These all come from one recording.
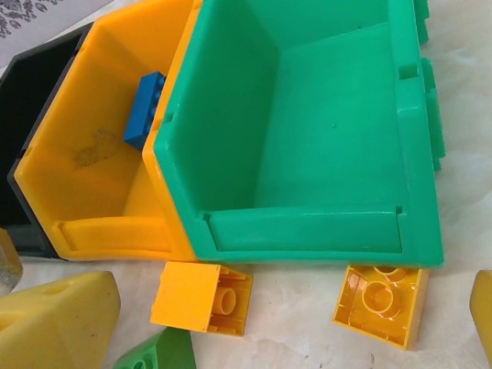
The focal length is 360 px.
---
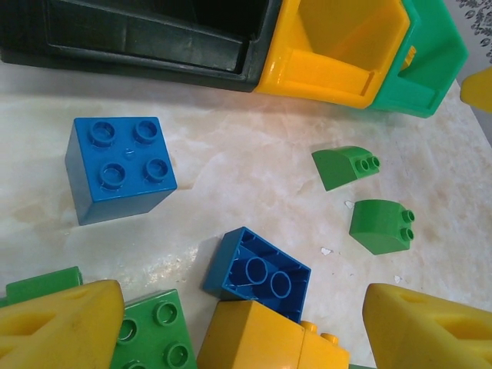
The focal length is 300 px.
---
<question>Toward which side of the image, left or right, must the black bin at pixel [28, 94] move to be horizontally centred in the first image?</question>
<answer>right</answer>
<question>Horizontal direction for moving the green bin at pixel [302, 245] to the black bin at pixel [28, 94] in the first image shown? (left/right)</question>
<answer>left</answer>
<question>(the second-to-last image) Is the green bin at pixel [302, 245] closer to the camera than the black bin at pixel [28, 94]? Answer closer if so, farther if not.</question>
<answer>closer</answer>
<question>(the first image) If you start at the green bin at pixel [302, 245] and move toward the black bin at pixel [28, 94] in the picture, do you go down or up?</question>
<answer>up</answer>
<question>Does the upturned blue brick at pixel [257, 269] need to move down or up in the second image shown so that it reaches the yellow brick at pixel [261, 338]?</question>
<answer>down</answer>
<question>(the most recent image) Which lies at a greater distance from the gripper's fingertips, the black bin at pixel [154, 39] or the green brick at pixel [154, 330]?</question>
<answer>the black bin</answer>
